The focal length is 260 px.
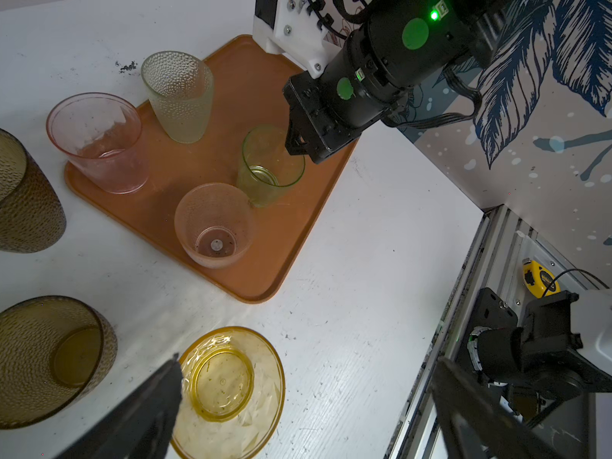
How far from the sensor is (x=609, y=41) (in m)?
0.323

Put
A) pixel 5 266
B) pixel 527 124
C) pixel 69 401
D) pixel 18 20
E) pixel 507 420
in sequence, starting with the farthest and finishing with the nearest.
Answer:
pixel 527 124, pixel 18 20, pixel 5 266, pixel 69 401, pixel 507 420

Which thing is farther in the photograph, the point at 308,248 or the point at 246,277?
the point at 308,248

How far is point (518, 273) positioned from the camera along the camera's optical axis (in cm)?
47.0

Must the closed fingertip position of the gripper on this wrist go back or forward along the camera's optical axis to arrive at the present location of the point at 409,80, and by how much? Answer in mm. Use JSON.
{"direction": "forward", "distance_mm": 79}

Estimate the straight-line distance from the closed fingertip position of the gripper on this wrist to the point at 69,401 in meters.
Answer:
0.177

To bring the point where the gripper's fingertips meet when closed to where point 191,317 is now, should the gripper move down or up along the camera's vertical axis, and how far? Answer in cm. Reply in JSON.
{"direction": "down", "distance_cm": 3.9}

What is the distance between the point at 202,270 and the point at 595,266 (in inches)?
28.51

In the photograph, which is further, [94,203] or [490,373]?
[490,373]

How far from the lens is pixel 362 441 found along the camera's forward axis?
0.945 ft

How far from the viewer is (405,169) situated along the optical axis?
479 millimetres

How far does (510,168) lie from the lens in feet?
1.603

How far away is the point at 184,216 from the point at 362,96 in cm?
18.3

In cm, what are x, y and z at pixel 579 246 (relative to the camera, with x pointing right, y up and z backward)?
(53.8, -3.0, -50.2)

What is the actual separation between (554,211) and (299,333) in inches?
21.16

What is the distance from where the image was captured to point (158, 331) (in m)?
0.264

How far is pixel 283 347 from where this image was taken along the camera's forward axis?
0.297 m

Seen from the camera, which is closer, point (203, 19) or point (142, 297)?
point (142, 297)

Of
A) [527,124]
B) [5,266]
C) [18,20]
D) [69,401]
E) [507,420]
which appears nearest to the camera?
[507,420]

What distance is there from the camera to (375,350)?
0.332m

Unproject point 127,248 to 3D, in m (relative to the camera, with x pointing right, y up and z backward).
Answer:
(-0.194, -0.019, -0.282)

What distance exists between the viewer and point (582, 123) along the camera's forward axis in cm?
38.6

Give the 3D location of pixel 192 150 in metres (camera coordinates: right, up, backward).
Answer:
(-0.152, 0.100, -0.346)

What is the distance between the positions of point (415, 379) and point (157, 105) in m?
0.440

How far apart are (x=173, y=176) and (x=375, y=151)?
0.334 metres

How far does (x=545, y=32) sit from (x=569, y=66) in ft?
0.185

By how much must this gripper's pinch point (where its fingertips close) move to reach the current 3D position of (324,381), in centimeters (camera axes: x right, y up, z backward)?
(2.2, -11.3, -20.3)
